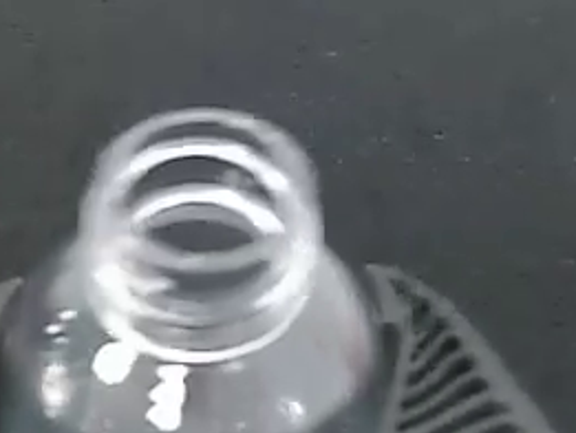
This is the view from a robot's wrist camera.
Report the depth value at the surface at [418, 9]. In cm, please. 26.8
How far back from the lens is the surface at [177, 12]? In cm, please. 26.2
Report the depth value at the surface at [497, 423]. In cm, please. 10.4
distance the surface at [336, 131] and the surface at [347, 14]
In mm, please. 42
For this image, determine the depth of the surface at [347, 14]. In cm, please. 26.5
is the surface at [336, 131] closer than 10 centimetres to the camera No.
